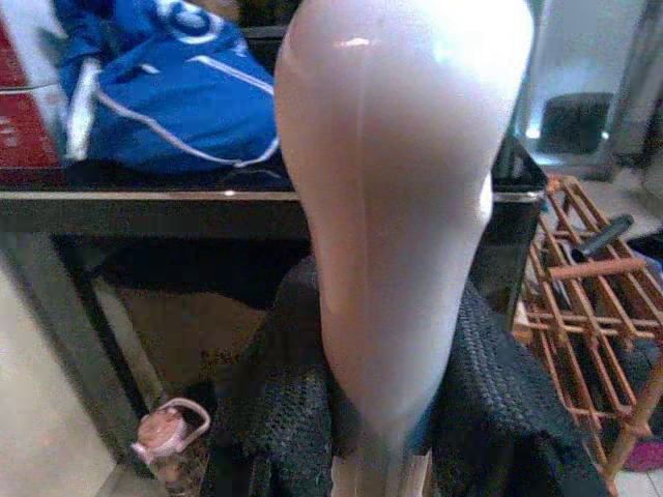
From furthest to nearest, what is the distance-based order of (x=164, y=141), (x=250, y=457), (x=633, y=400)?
(x=633, y=400) > (x=164, y=141) > (x=250, y=457)

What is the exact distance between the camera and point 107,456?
0.858 m

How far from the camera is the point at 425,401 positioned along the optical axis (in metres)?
0.065

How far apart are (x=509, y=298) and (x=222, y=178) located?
352 millimetres

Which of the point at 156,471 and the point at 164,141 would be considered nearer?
the point at 164,141

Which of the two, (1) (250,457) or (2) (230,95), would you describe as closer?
(1) (250,457)

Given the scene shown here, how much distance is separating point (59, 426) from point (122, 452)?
17.8 cm

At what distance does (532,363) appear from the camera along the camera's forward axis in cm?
6.3

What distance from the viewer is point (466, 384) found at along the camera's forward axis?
60mm

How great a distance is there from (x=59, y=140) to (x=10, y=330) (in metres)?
0.346

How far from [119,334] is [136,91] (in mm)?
494

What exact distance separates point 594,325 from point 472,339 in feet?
2.378

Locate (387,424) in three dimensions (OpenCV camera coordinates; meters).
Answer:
(0.008, 0.027, 0.065)

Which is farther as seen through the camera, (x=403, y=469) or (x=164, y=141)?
(x=164, y=141)

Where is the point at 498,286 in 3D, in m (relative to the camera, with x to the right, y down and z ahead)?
(0.183, 0.044, 0.472)

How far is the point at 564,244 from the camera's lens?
81.0cm

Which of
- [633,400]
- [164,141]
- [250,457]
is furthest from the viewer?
[633,400]

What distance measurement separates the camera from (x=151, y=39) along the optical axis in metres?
0.470

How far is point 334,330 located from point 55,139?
587mm

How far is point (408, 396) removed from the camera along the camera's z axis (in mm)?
63

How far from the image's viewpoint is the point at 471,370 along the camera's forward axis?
6.1 centimetres

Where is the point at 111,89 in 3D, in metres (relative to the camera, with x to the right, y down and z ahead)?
(-0.246, -0.174, 0.461)

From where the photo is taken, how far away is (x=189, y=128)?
46.2 centimetres
